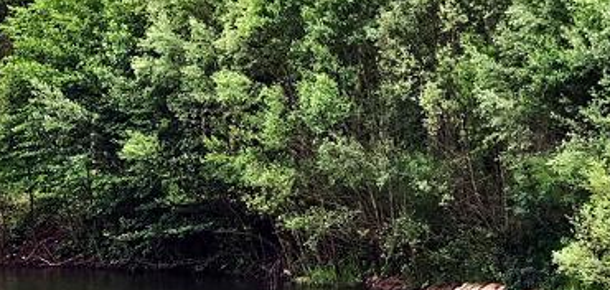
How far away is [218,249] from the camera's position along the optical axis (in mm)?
66089

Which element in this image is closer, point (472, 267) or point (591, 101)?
point (591, 101)

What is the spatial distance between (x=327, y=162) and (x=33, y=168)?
2012 centimetres

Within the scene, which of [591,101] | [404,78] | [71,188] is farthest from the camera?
[71,188]

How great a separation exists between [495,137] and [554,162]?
4537 mm

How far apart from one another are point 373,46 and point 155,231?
14.9 metres

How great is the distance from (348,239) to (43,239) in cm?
2168

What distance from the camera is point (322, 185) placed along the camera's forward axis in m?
57.7

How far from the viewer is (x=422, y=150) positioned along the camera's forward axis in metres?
55.6

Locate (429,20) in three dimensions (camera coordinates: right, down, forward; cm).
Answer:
(497, -497, 5399)

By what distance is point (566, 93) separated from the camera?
4804 centimetres

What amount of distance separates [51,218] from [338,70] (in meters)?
23.3

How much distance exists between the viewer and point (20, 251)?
72.6m

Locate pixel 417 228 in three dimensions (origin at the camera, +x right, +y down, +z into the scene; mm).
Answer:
(4620, 3404, 55042)

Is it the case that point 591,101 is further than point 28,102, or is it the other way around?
point 28,102

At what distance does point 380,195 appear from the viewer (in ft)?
187

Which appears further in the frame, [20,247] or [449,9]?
[20,247]

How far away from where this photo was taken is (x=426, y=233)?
181ft

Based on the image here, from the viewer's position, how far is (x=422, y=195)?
5509 cm

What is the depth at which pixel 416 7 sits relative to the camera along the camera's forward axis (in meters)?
53.2

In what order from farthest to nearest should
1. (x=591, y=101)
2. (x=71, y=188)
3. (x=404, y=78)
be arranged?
(x=71, y=188)
(x=404, y=78)
(x=591, y=101)

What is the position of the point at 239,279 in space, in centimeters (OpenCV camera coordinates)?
(-302, 623, 6264)

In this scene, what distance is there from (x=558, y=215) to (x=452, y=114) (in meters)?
6.29
